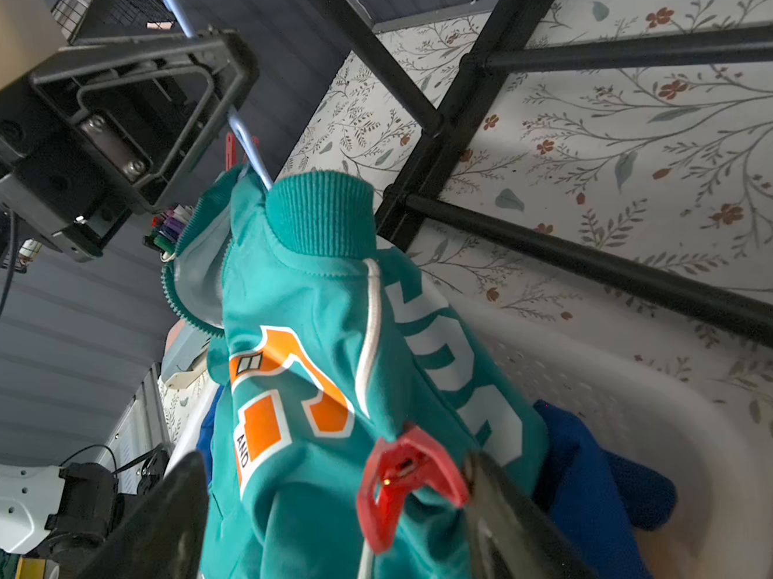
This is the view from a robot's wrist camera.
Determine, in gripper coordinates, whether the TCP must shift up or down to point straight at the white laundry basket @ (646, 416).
Down.
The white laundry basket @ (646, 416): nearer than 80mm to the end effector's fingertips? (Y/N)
N.
